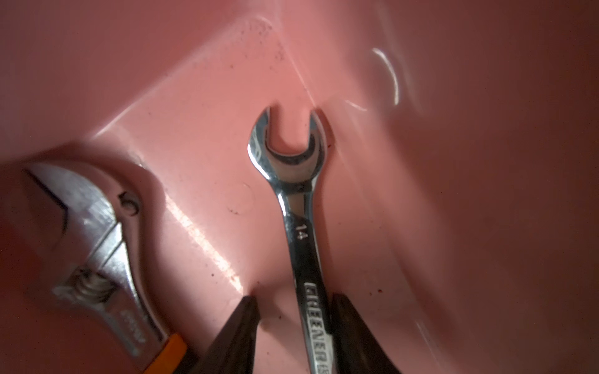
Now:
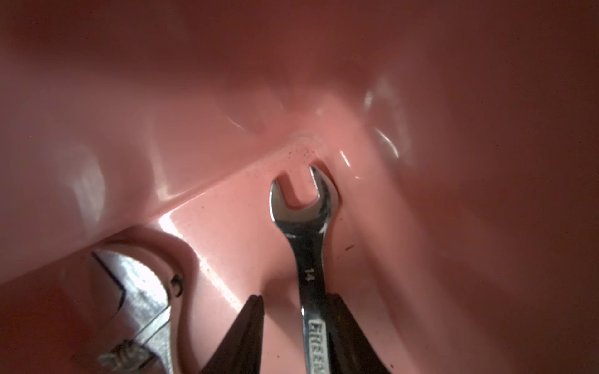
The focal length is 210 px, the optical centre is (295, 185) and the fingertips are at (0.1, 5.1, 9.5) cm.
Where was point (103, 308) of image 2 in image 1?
[47, 230]
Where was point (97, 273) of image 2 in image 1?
[32, 190]
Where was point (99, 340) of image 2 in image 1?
[51, 269]
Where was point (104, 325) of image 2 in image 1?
[53, 250]
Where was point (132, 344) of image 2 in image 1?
[89, 274]
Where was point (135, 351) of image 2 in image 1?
[93, 282]
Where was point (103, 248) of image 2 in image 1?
[36, 162]
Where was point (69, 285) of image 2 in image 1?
[4, 203]
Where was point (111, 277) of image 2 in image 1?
[49, 194]
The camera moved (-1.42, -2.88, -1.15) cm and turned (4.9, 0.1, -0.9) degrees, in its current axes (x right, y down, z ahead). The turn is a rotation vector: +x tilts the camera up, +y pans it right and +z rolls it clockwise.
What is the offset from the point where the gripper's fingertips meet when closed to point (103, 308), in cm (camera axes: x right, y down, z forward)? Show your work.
Same point in image 1: (47, 230)
Lens distortion: small
With the camera's turn undone = (47, 230) rotated by (-4.9, -0.1, 0.9) degrees = (40, 245)
Disparity in x = 40 − 103 = -63 px
Pixels from centre = 40 − 295 = -255 px
Depth = (focal length × move right − pixels from centre × move ahead) / disparity = (210 × (-1.42) − (-255) × (-1.15)) / (-63) = (-298.2 − 293.25) / (-63) = -591.45 / (-63) = 9.4 cm
Right of the camera ≈ -8.6 cm
Down from the camera ≈ 5.1 cm
From the fingertips = (right, down, depth) − fingertips = (-8.6, 5.1, 9.4) − (0.1, 5.1, 9.5) = (-8.7, 0.0, -0.1) cm
If I closed now, would that point be between the fingertips? no
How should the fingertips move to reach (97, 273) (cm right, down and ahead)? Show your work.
Same point in image 1: (32, 190)
Lens distortion: small
With the camera's turn undone = (32, 190) rotated by (-4.9, -0.1, 0.9) degrees = (30, 204)
Disparity in y = 204 − 273 = -69 px
Pixels from centre = 204 − 185 = 19 px
Depth = (focal length × move down − pixels from centre × move ahead) / disparity = (210 × (-2.88) − 19 × (-1.15)) / (-69) = (-604.8 − (-21.85)) / (-69) = -582.95 / (-69) = 8.4 cm
Right of the camera ≈ -8.0 cm
Down from the camera ≈ 3.3 cm
From the fingertips = (right, down, depth) − fingertips = (-8.0, 3.3, 8.4) − (0.1, 5.1, 9.5) = (-8.1, -1.8, -1.1) cm
If I closed now, would that point be between the fingertips? no
